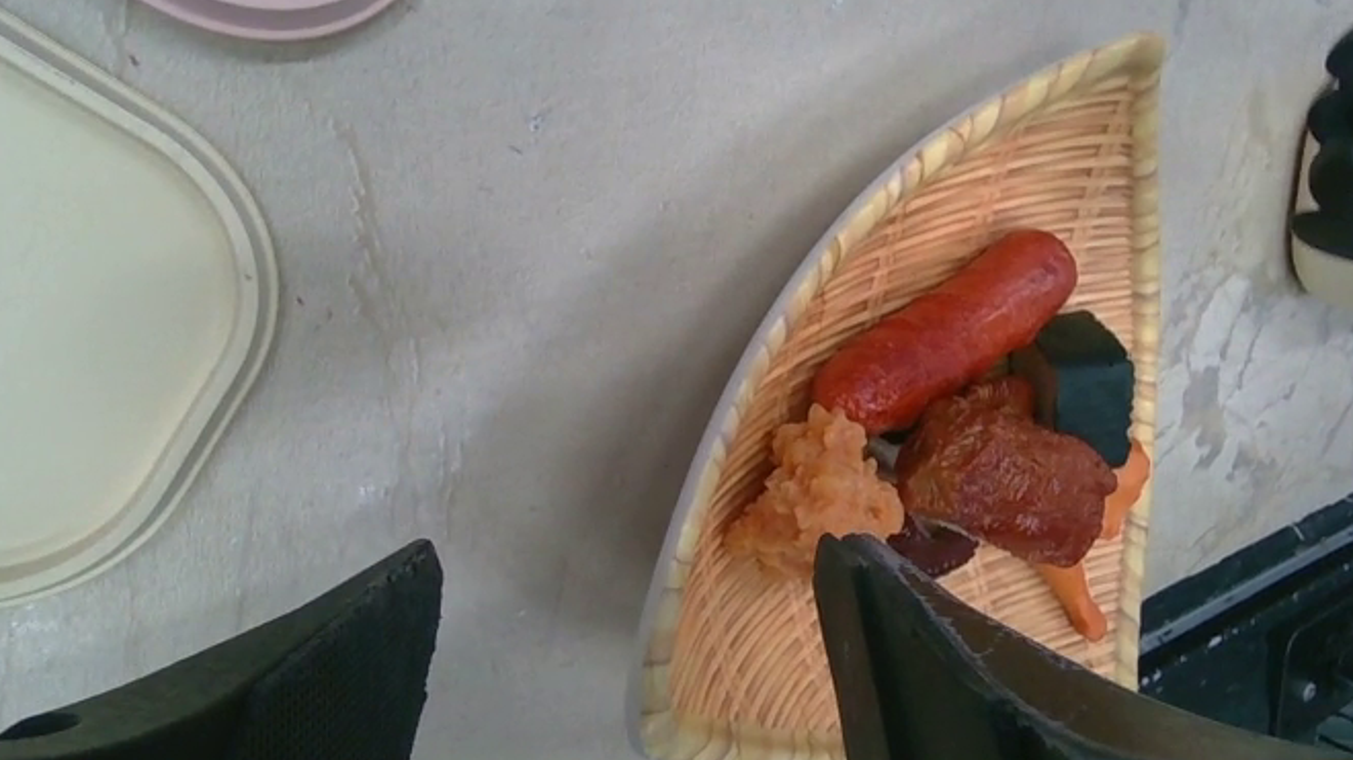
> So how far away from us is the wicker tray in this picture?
250 millimeters
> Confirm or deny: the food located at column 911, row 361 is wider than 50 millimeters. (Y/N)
N
